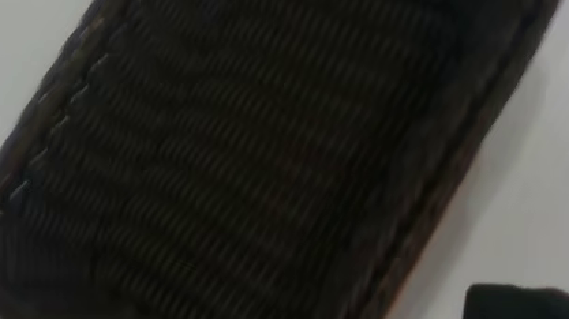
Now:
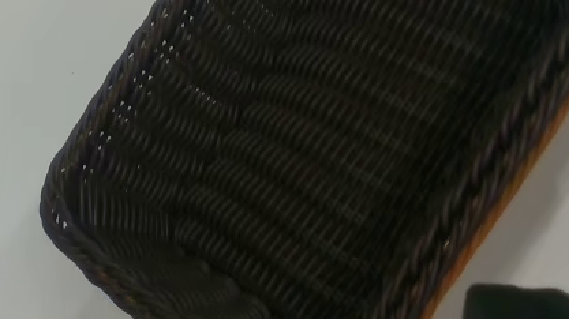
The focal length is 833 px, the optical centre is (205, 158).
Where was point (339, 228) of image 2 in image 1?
[264, 264]
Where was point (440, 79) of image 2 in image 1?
[353, 112]
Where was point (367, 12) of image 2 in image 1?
[279, 46]
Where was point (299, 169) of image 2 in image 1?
[221, 206]
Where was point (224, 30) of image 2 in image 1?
[138, 67]
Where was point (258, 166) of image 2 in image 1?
[179, 204]
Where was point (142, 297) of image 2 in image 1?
out of view
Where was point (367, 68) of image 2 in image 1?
[282, 102]
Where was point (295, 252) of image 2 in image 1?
[222, 291]
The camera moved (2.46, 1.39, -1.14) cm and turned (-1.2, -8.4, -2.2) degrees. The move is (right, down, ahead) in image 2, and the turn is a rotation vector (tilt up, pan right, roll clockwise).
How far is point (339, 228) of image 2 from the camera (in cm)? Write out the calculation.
Match in image 1: (264, 264)
Lens distortion: small
With the camera's turn undone = (264, 264) rotated by (1.2, 8.4, 2.2) degrees = (385, 253)
Shift in x = 385 − 339 = 46 px
Pixels from centre = 385 − 205 = 180 px
Depth = (focal length × move right − pixels from centre × move ahead) / shift = (833 × 2.46 − 180 × (-1.14)) / 46 = (2049.18 − (-205.2)) / 46 = 2254.38 / 46 = 49.0 cm
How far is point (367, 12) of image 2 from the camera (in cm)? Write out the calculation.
Match in image 1: (279, 46)
Lens distortion: small
With the camera's turn undone = (279, 46) rotated by (1.2, 8.4, 2.2) degrees = (410, 31)
Shift in x = 410 − 367 = 43 px
Pixels from centre = 410 − 205 = 205 px
Depth = (focal length × move right − pixels from centre × move ahead) / shift = (833 × 2.46 − 205 × (-1.14)) / 43 = (2049.18 − (-233.7)) / 43 = 2282.88 / 43 = 53.1 cm
